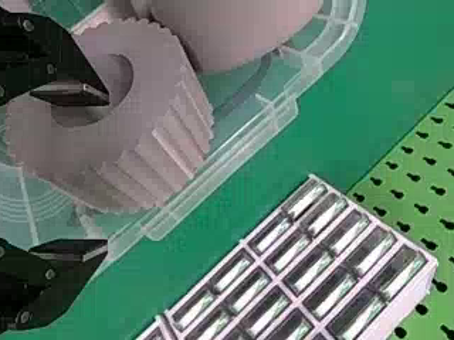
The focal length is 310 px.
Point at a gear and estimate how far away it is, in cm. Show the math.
Pixel: (118, 152)
Endpoints: (56, 184), (186, 56)
Apparent size = sqrt((186 - 56)**2 + (184 - 56)**2) = 182 px
Real size ~ 9.0 cm
Depth = focal length * real size / apparent size = 310 * 9.0 / 182 = 15.3 cm
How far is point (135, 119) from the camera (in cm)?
14.4
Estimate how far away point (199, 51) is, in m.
0.168
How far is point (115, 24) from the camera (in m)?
0.179
